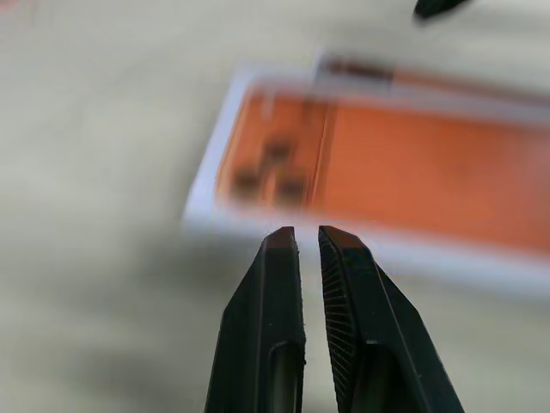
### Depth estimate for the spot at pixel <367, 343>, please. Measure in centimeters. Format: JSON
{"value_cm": 5.8}

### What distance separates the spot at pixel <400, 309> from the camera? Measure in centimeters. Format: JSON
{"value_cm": 6.4}

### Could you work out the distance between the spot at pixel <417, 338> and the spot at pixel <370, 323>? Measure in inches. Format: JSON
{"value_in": 0.3}

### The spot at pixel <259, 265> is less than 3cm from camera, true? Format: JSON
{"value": false}

